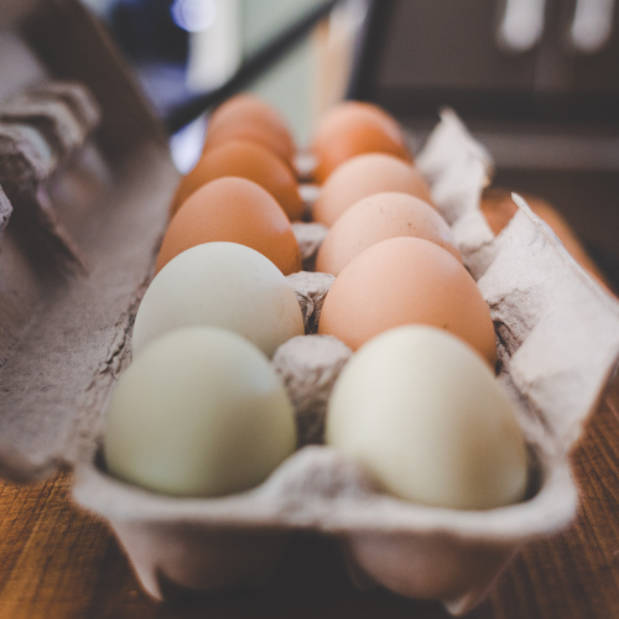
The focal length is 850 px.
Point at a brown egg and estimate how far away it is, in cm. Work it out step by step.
Pixel: (406, 296)
Edge pixels: (331, 289), (484, 302)
Size in pixels = √((484 - 331)² + (302 - 289)²) = 154 px
True size ≈ 4.0 cm
Depth = focal length × true size / size in pixels = 850 × 4.0 / 154 = 22.1 cm
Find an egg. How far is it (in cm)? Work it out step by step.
Pixel: (430, 422)
Edge pixels: (350, 360), (524, 494)
Size in pixels = √((524 - 350)² + (494 - 360)²) = 220 px
True size ≈ 4.8 cm
Depth = focal length × true size / size in pixels = 850 × 4.8 / 220 = 18.5 cm
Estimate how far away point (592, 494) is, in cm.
23.0
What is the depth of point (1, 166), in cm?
25.2
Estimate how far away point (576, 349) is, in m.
0.198
